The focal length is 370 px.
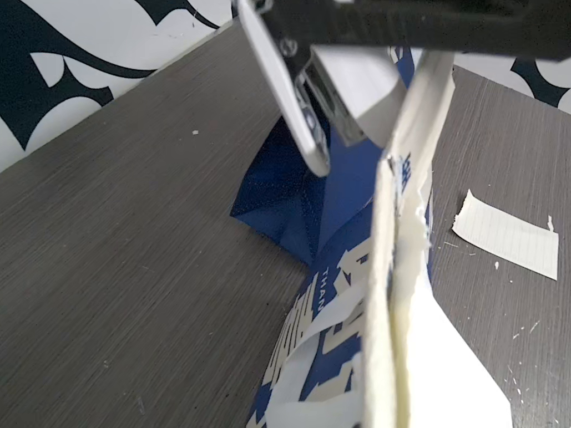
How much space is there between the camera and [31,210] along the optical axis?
417mm

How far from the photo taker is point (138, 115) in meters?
0.51

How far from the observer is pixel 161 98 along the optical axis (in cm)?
52.8

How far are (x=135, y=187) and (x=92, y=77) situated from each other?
6.33 inches

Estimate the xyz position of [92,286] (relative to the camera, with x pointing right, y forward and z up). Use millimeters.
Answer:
(-159, 367, -61)

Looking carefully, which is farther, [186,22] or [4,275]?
[186,22]

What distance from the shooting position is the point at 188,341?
1.099 ft

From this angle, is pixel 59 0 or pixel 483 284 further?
pixel 59 0

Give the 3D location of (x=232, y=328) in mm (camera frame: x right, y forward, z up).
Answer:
(-42, 340, -94)

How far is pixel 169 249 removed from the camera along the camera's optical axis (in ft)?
1.28

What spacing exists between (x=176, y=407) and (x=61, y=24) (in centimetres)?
39.0

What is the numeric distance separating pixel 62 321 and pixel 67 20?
0.30 metres

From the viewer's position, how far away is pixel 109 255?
0.39 metres

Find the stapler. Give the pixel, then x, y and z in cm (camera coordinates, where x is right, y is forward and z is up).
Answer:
(285,82), at (0.2, 12.3, 3.9)

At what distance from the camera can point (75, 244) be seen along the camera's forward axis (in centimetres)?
39.4

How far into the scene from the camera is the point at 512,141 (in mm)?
513

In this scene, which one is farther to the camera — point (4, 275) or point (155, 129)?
point (155, 129)

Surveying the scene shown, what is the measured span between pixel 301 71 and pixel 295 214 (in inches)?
9.55
